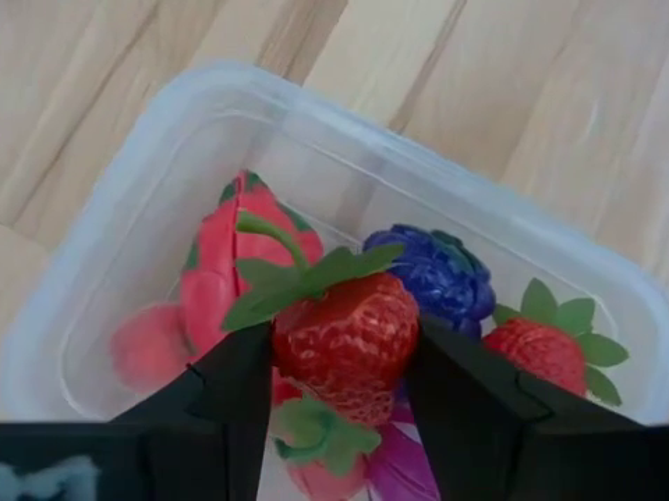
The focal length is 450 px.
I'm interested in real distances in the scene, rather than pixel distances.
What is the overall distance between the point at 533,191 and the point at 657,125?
0.227ft

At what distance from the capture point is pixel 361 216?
18.6cm

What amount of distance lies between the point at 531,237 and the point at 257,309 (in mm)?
90

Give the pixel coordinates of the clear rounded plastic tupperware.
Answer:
(110, 238)

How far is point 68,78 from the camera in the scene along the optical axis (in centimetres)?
17.6

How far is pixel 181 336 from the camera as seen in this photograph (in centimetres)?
13.7

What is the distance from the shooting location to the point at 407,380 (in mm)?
98

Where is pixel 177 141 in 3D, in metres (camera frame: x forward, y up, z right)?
(0.130, 0.033, -0.047)

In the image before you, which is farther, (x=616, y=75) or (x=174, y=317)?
(x=616, y=75)

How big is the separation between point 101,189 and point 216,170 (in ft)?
0.209

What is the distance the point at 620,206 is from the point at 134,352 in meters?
0.206

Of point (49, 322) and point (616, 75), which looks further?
point (616, 75)

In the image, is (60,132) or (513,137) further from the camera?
(513,137)

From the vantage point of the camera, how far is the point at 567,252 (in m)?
0.144

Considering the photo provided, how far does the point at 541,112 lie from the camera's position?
0.208 meters

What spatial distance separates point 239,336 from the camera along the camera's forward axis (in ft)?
0.287

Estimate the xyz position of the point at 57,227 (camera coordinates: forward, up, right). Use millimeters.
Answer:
(165, 9, -108)

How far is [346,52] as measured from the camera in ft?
0.647
